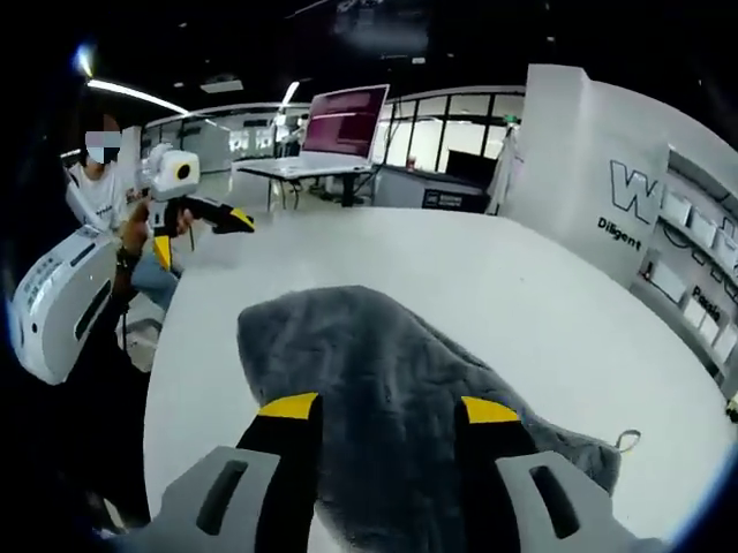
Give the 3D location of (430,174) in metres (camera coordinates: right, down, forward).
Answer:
(0.541, -1.258, 2.479)

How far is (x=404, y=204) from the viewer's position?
2.403 m

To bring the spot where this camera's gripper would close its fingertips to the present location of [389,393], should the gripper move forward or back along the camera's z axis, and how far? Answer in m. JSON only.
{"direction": "forward", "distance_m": 0.039}

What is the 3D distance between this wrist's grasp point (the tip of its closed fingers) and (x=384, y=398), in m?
0.043

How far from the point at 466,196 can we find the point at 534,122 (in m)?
1.253

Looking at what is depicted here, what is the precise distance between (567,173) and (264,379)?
282.9 centimetres

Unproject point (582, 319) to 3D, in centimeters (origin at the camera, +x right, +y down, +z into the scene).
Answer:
(38.3, 6.2, 34.6)

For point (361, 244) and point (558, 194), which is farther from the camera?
point (558, 194)

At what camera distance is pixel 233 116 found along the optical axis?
4117mm

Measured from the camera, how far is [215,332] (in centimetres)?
21.6

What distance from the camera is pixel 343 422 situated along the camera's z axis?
0.149 metres

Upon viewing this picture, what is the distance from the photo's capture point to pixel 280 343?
19.9 cm

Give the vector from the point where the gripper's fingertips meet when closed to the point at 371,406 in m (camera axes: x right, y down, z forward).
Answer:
(-0.018, 0.028, 0.029)

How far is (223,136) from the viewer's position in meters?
4.249

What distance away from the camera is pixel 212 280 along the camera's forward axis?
29.3cm

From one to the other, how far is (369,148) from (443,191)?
6.212 feet

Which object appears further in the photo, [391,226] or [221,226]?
[391,226]

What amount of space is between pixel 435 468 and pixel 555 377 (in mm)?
199

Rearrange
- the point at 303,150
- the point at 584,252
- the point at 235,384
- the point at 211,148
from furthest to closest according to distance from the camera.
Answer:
the point at 211,148, the point at 584,252, the point at 303,150, the point at 235,384

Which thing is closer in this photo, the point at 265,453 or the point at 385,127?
the point at 265,453

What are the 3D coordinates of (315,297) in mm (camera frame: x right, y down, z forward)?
(-73, 12, 260)

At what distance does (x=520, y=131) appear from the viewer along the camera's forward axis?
1981 millimetres

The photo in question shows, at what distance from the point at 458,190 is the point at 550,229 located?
1.091m

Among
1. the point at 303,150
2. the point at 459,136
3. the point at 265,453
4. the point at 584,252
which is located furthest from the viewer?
the point at 459,136

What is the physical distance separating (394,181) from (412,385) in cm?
256.7

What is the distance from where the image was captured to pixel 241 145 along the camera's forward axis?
464.2cm

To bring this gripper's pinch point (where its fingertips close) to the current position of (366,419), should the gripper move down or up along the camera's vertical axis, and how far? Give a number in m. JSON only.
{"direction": "down", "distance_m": 0.036}
